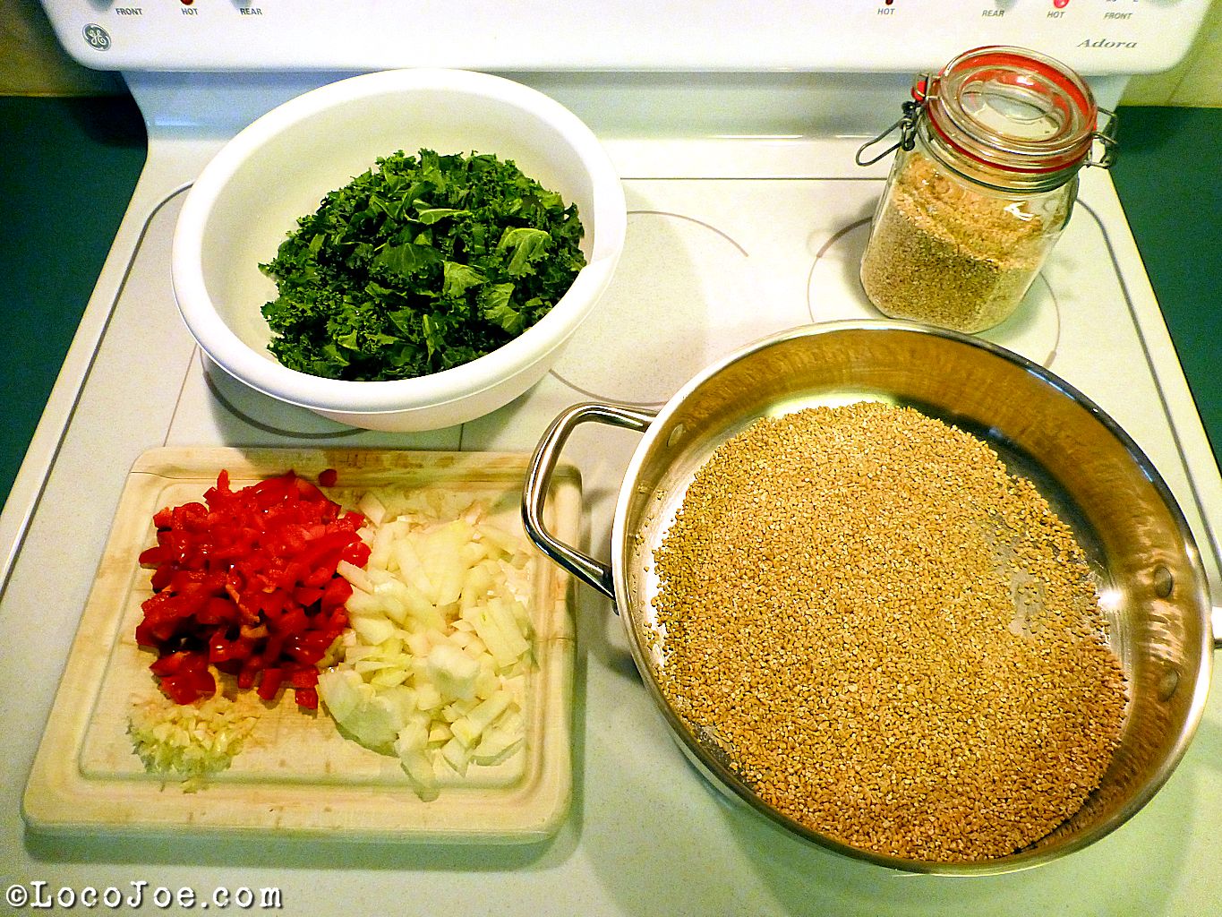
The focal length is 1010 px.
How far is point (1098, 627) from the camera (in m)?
0.57
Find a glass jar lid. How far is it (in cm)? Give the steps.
Position in the image: (1013, 113)
Edge pixels: (916, 83), (1108, 144)
Span in pixels = sqrt((1108 - 916)^2 + (144 - 83)^2) = 201 px
True span ≈ 11.4 cm
Depth = focal length * true span / span in pixels = 1010 * 11.4 / 201 = 57.3 cm
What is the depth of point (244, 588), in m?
0.53
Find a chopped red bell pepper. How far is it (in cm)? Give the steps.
Position in the image: (248, 588)
Edge pixels: (165, 691), (327, 475)
Span in pixels = sqrt((327 - 165)^2 + (691 - 475)^2) = 270 px
True span ≈ 14.3 cm
Depth = focal length * true span / span in pixels = 1010 * 14.3 / 270 = 53.5 cm
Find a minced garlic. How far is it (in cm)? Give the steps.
Position in the image: (191, 736)
Edge pixels: (132, 743), (253, 728)
Span in pixels = sqrt((253 - 132)^2 + (743 - 728)^2) = 122 px
True span ≈ 6.3 cm
Depth = focal length * true span / span in pixels = 1010 * 6.3 / 122 = 52.2 cm
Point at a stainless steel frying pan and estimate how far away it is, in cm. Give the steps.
Position in the image: (1021, 439)
Edge pixels: (576, 405), (1212, 635)
Span in pixels = sqrt((1212 - 576)^2 + (635 - 405)^2) = 676 px
True span ≈ 38.7 cm
Depth = focal length * true span / span in pixels = 1010 * 38.7 / 676 = 57.8 cm
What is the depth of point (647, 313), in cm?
67.3
